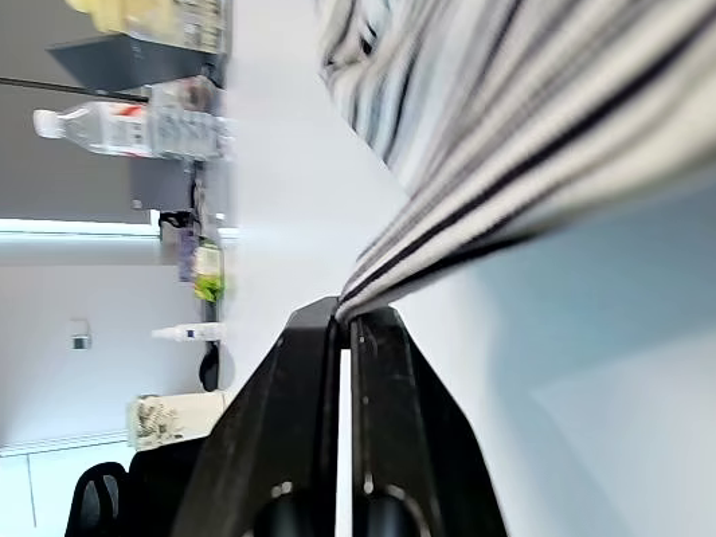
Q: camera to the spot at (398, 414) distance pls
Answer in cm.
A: 6.0cm
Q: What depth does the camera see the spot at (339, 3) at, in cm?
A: 17.8cm
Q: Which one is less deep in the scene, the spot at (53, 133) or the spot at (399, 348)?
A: the spot at (399, 348)
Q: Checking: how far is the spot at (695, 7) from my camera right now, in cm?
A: 5.9cm
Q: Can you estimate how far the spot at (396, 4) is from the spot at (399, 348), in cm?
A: 12.9cm
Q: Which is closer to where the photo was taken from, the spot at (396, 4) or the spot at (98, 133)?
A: the spot at (396, 4)
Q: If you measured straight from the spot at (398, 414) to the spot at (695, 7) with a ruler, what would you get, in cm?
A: 7.2cm
